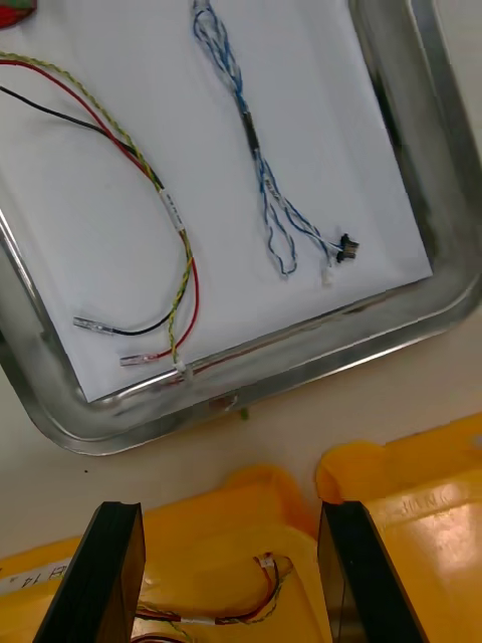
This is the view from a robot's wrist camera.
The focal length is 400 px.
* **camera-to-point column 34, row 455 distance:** 256 millimetres.
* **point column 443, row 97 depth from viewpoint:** 176 millimetres.
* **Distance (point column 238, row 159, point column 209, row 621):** 300 millimetres.
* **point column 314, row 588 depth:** 188 millimetres.
